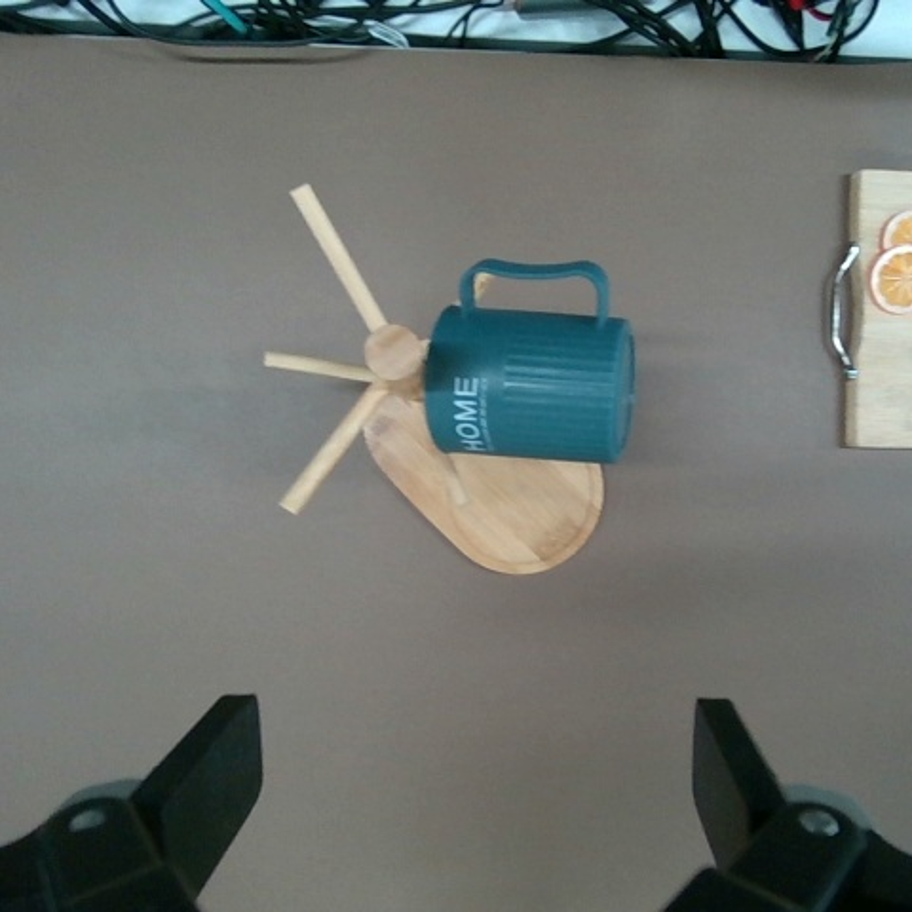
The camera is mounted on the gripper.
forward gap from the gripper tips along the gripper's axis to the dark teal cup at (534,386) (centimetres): 20
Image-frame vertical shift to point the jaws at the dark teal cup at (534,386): up
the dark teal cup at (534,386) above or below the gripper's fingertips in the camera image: above
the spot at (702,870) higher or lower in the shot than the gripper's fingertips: lower
